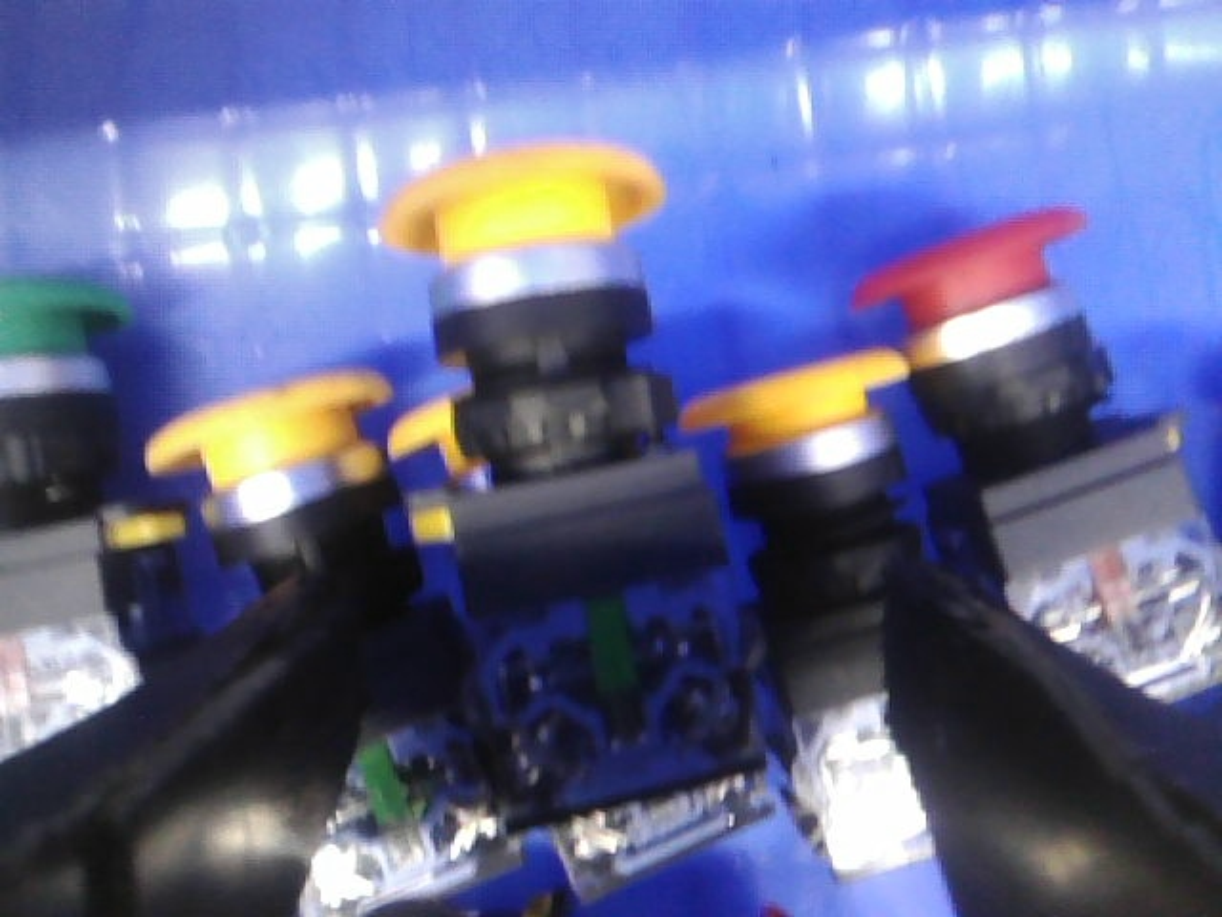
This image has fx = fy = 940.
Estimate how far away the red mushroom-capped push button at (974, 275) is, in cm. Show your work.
Physical size ≈ 1.2 cm
Endpoints: (961, 237), (986, 307)
Size in the image = √((986 − 961)² + (307 − 237)²) = 74 px
Distance from the camera = focal length × physical size ÷ size in the image = 940 × 1.2 ÷ 74 = 15.2 cm
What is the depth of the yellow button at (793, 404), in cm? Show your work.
Physical size ≈ 3.0 cm
Endpoints: (721, 427), (907, 368)
Size in the image = √((907 − 721)² + (427 − 368)²) = 195 px
Distance from the camera = focal length × physical size ÷ size in the image = 940 × 3.0 ÷ 195 = 14.5 cm
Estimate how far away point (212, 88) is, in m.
0.18
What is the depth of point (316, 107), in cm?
17.6
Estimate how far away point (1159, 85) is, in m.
0.18
